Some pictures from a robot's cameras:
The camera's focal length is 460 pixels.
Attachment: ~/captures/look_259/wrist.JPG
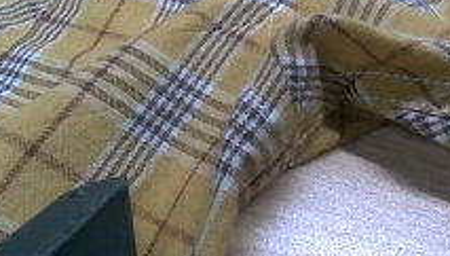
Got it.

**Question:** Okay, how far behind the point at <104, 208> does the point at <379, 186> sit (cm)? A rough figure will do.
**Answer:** 3 cm

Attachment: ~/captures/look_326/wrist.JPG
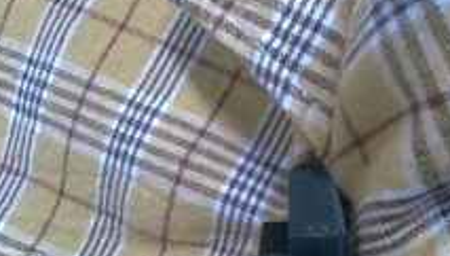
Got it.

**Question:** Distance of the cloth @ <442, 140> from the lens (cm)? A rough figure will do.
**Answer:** 8 cm

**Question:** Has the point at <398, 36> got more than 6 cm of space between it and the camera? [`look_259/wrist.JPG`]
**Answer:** yep

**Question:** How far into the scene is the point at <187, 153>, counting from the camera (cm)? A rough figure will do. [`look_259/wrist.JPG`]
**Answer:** 10 cm

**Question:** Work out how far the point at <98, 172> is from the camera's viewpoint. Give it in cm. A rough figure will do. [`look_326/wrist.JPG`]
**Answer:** 17 cm

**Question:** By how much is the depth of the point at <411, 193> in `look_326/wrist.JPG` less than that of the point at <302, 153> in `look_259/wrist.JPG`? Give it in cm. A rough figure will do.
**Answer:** 3 cm

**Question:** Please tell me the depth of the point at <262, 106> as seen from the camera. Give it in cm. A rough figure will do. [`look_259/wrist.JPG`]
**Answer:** 11 cm

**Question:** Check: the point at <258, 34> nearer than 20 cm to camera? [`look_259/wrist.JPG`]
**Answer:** yep

